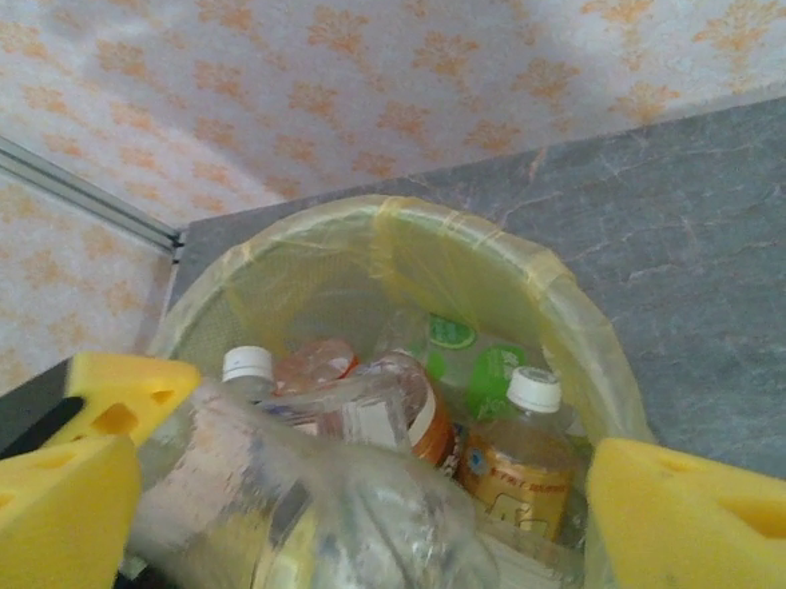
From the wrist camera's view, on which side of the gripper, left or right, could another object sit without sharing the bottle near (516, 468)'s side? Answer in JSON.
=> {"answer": "left"}
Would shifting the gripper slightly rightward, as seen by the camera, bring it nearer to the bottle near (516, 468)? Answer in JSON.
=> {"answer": "yes"}
